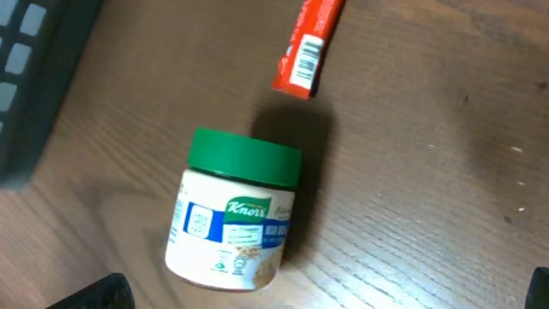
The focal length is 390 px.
The vertical direction in the image that takes the gripper away from the orange packet is down.
Keeping the gripper fixed, to line up with it the green ribbed lid would have to be pushed in this view to the right.
For the orange packet near (299, 64) to end up where the green ribbed lid near (238, 157) is, the camera-frame move is 2.9 cm left, 6.2 cm down and 5.0 cm back.
